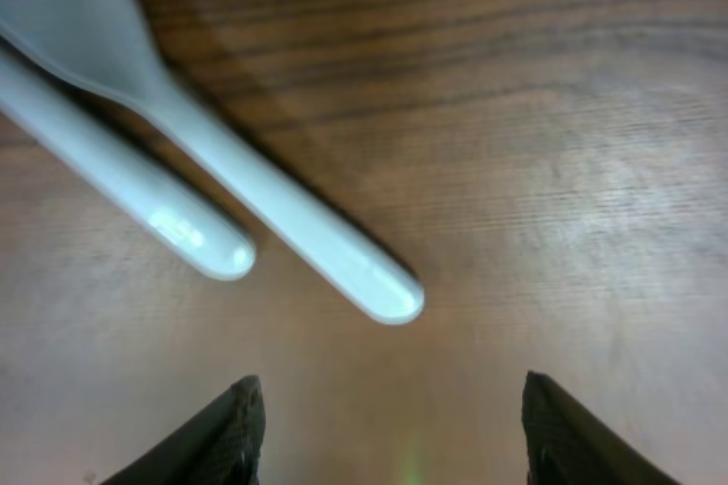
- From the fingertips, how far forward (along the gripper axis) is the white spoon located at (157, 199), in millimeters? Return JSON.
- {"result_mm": 60}
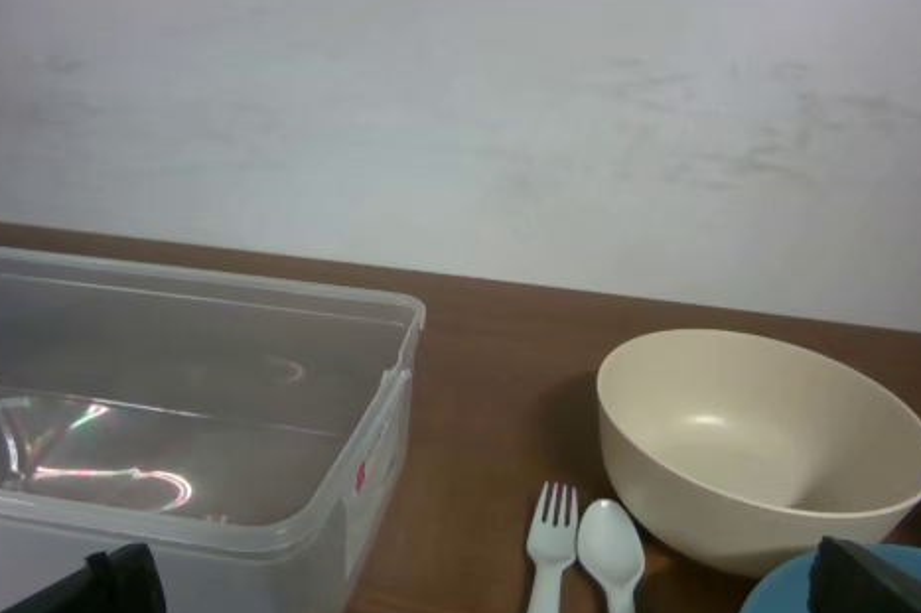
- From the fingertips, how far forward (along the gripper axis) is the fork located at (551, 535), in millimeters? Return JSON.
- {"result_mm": 186}
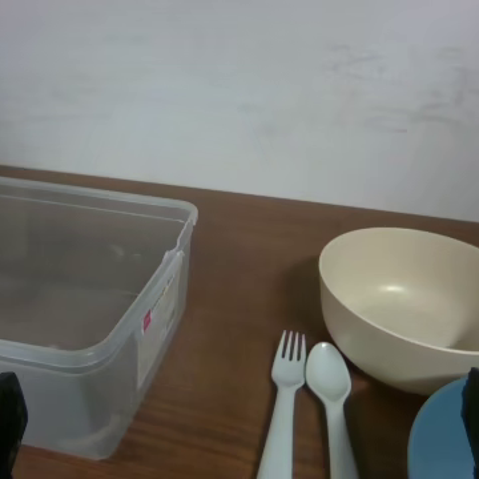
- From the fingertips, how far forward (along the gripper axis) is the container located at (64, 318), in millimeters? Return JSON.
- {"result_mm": 237}
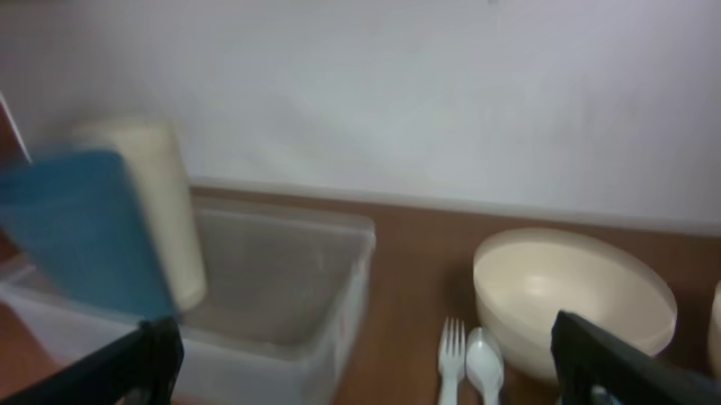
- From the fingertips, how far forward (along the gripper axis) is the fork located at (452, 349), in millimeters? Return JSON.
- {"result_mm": 193}
